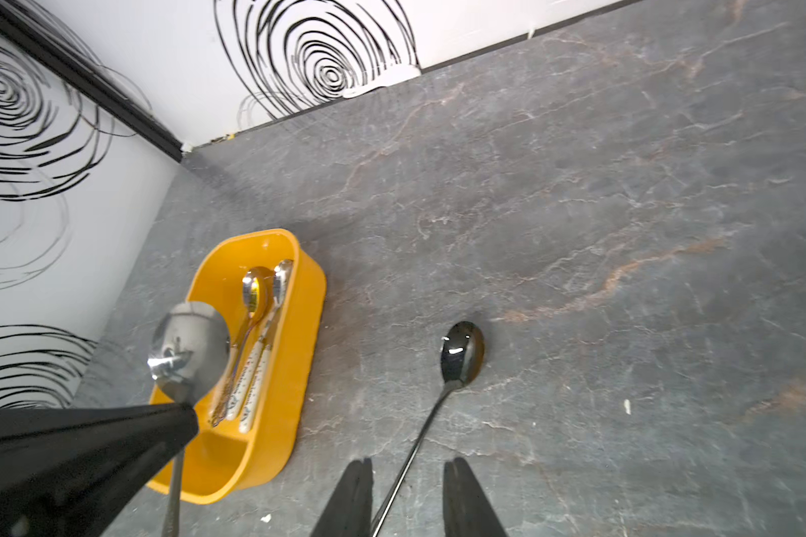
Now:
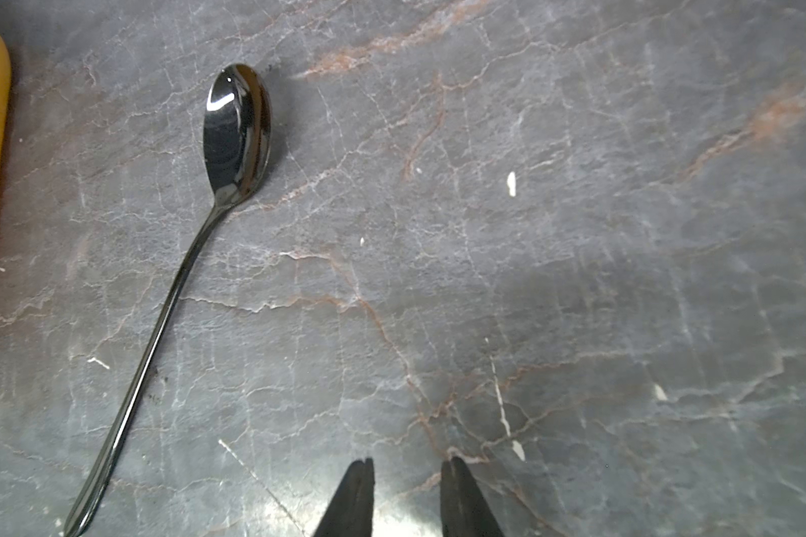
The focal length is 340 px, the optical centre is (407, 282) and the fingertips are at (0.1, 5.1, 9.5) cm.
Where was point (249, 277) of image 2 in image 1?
[463, 433]
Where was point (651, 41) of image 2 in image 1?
[709, 337]
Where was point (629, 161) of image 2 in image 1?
[701, 406]
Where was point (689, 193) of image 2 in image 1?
[742, 432]
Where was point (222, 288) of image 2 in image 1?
[446, 436]
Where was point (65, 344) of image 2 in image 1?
[348, 452]
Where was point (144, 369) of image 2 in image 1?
[400, 479]
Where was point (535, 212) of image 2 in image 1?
[643, 426]
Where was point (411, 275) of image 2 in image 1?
[565, 450]
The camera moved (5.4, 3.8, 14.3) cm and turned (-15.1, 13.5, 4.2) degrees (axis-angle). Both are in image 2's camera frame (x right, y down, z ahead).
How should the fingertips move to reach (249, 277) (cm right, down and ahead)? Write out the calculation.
Match in image 1: (463, 433)
Lens distortion: small
Without the rotation = (463, 433) rotated by (15.1, -13.5, -4.2) degrees = (388, 332)
Parallax in x = 388 - 249 = 139 px
Pixels from centre = 388 - 407 = -19 px
Depth = (focal length · move right - pixels from centre · move ahead) / parallax = (340 · 5.4 - (-19) · 14.3) / 139 = (1836 - (-271.7)) / 139 = 2107.7 / 139 = 15.2 cm
Right of the camera = (x - centre x) · depth / focal length = (249 - 407) · 15.2 / 340 = -7.1 cm
Down from the camera = (y - centre y) · depth / focal length = (277 - 282) · 15.2 / 340 = -0.2 cm
From the fingertips = (right, down, depth) - fingertips = (-7.1, -0.2, 15.2) - (0.1, 5.1, 9.5) = (-7.2, -5.3, 5.7) cm
Would the fingertips close on that exact spot? no
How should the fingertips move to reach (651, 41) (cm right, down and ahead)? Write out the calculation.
Match in image 1: (709, 337)
Lens distortion: small, but non-square pixels can throw off triangulation
Estimated depth ≈ 12.4 cm
Right of the camera ≈ 8.9 cm
Down from the camera ≈ -8.2 cm
From the fingertips = (right, down, depth) - fingertips = (8.9, -8.2, 12.4) - (0.1, 5.1, 9.5) = (8.8, -13.3, 2.9) cm
Would the fingertips close on that exact spot? no
